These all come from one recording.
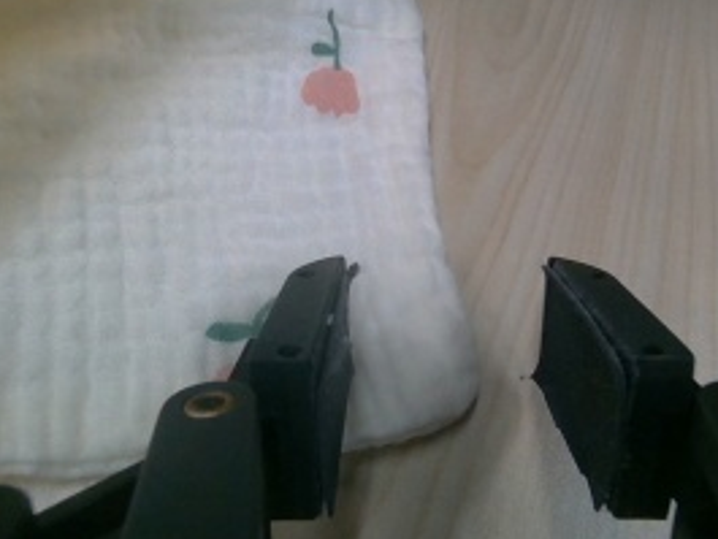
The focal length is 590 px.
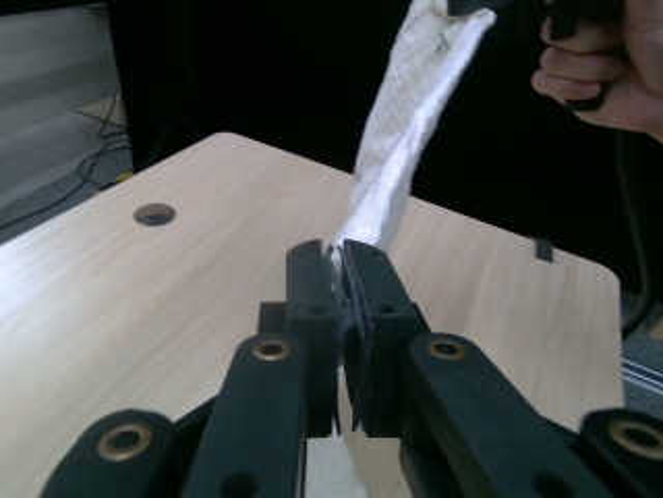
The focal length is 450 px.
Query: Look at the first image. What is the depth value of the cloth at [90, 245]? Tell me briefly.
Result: Looks like 11.9 cm.
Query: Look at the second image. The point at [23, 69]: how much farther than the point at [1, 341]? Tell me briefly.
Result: Looks like 99.9 cm.
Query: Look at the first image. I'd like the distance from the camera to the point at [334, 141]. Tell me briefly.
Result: 13.8 cm.
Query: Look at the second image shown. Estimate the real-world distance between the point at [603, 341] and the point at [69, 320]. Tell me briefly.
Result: ~51.9 cm
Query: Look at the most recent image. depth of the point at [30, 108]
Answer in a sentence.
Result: The camera is 142.8 cm from the point at [30, 108].
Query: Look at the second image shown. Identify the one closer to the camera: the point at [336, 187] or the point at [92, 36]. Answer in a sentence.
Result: The point at [336, 187] is closer.
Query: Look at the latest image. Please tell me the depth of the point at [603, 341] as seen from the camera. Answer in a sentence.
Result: That's 47.7 cm.
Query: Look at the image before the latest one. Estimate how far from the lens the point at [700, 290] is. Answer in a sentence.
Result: I'd say 13.2 cm.
